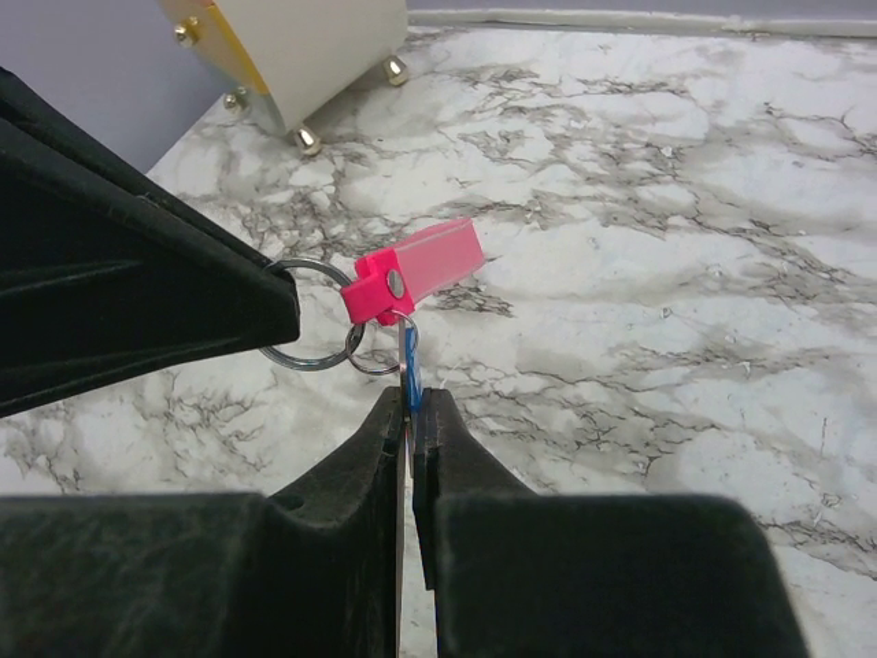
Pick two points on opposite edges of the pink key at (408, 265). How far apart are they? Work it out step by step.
Physical size ≈ 1.8 cm
Edges: (398, 242), (424, 298)
Size in pixels = sqrt((424 - 398)^2 + (298 - 242)^2) = 62 px
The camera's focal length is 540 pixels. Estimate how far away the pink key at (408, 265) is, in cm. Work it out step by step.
Depth = focal length * physical size / size in pixels = 540 * 1.8 / 62 = 15.7 cm
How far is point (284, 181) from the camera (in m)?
0.570
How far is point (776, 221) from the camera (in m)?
0.361
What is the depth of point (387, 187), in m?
0.510
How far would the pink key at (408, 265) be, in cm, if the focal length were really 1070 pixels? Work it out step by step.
Depth = focal length * physical size / size in pixels = 1070 * 1.8 / 62 = 31.1 cm
